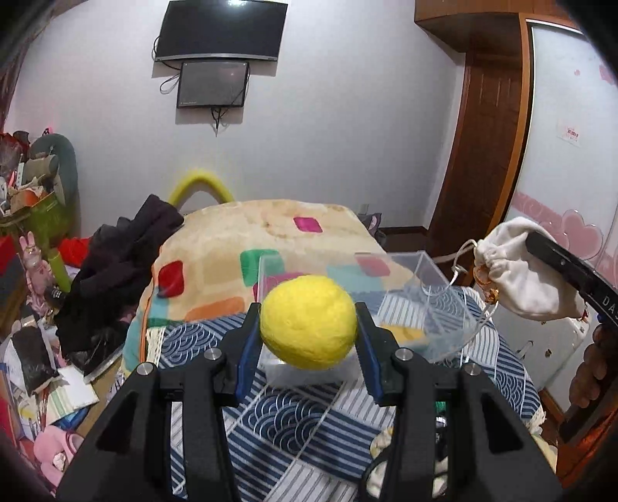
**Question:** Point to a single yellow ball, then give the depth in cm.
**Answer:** 308,323, 9.4 centimeters

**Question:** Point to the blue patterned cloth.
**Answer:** 294,425

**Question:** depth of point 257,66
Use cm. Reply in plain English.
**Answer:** 108.7 centimeters, roughly.

